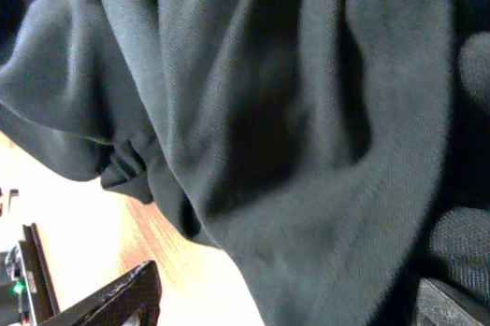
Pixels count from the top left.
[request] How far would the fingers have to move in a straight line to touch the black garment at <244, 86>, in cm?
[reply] 6.1 centimeters.
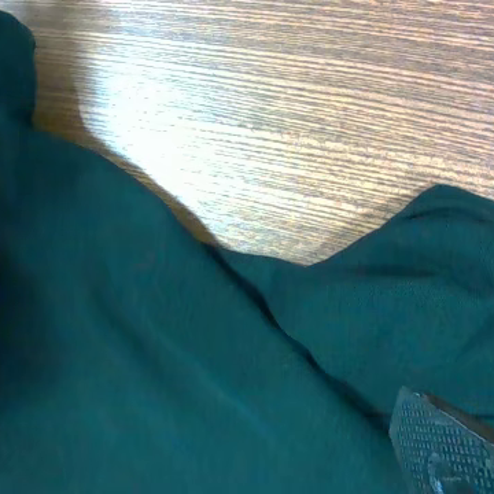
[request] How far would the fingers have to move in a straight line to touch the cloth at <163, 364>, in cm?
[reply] 13.8 centimeters.
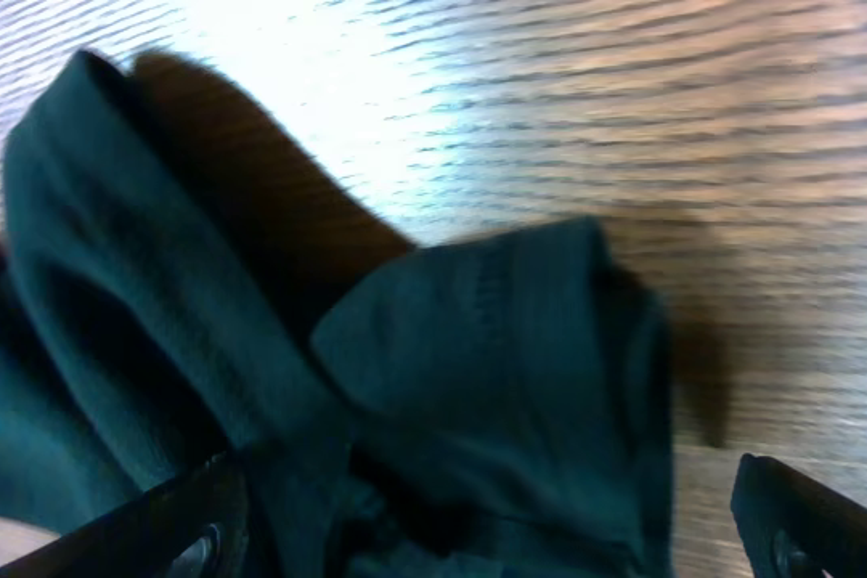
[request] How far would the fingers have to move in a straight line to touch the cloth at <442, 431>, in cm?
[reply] 1.8 centimeters.
